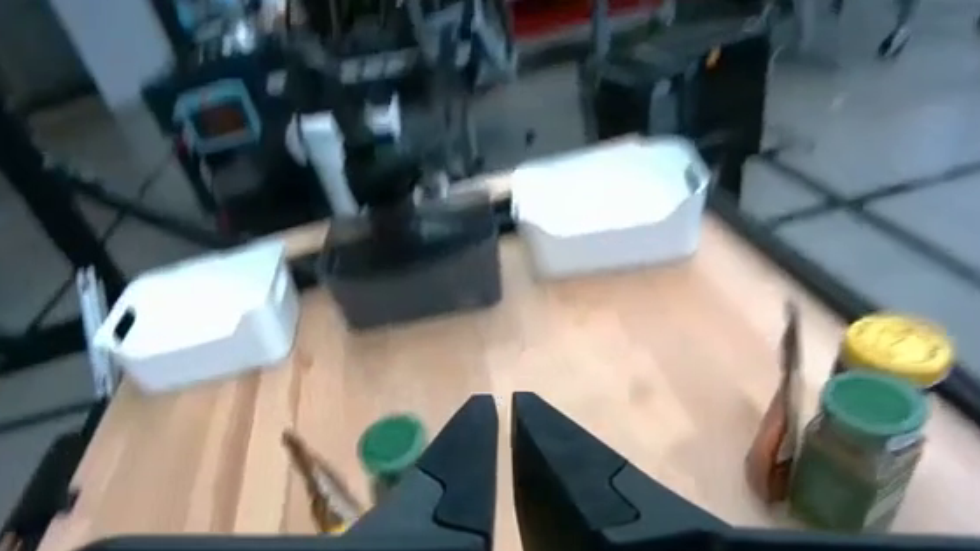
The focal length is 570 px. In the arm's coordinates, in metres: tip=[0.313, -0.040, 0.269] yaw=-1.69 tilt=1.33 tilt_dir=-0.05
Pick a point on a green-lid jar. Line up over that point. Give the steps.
Green-lid jar: pixel (860, 445)
Where the gripper would land: below the picture
Error right in the picture ~ 0.158 m
Error up in the picture ~ 0.120 m
Picture right, in the arm's axes = (cos(yaw), sin(yaw)) = (cos(-1.69), sin(-1.69)) = (-0.119, -0.993)
Picture up, in the arm's axes = (-sin(yaw), cos(yaw)) = (0.993, -0.119)
Move = error right * picture right + error up * picture up = 0.158 * (-0.119, -0.993) + 0.120 * (0.993, -0.119) = (0.100, -0.171) m
Goal = tip + move = (0.313, -0.040) + (0.100, -0.171) = (0.413, -0.211) m
Distance to move = sqrt(0.100**2 + (-0.171)**2) = 0.198 m
Already lined up (within 0.02 m)? 0.198 >= 0.02, so no
